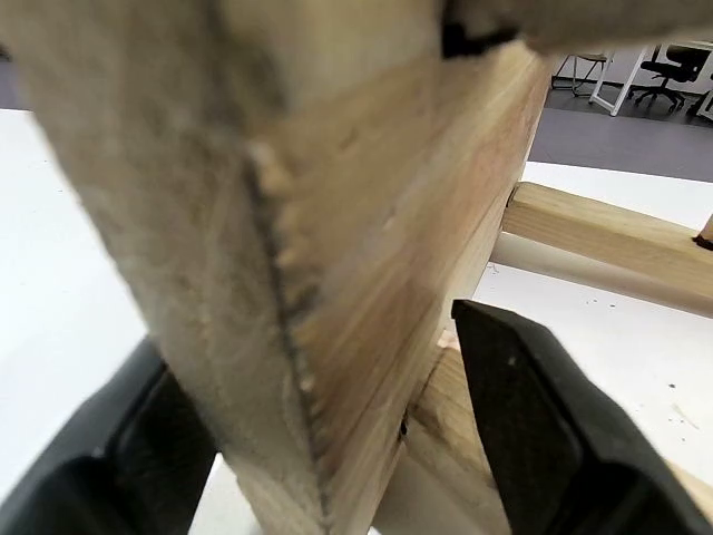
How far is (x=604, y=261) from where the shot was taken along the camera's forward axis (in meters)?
0.193

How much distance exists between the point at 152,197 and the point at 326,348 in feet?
0.086

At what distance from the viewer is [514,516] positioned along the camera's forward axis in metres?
0.067

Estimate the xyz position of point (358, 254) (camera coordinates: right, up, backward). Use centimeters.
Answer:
(0.1, 0.4, -4.5)

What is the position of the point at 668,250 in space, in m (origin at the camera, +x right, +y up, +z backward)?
(0.165, 0.019, -0.176)

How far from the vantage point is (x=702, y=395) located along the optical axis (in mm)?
137

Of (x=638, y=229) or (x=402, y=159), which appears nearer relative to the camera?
(x=402, y=159)

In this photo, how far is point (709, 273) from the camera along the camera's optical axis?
174 millimetres

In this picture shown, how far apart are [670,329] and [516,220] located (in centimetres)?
9.2

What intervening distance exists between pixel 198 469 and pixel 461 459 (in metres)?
0.063

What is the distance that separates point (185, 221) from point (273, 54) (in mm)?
18

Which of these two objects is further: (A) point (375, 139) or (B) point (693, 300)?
(B) point (693, 300)

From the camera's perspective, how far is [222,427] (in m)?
0.063

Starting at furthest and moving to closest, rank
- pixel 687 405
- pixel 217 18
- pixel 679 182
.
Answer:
1. pixel 679 182
2. pixel 687 405
3. pixel 217 18

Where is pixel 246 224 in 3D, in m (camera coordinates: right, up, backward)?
(-0.010, 0.006, -0.032)

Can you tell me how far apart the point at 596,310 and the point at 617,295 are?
0.075 ft

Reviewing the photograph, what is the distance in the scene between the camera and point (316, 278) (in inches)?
1.50

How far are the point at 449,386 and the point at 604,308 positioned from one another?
126 millimetres

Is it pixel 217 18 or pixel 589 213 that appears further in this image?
pixel 589 213

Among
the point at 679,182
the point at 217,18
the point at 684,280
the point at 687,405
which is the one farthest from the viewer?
the point at 679,182

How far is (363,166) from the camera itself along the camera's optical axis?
0.040m

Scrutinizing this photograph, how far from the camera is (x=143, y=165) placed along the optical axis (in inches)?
1.31

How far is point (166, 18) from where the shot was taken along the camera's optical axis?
2.5 cm
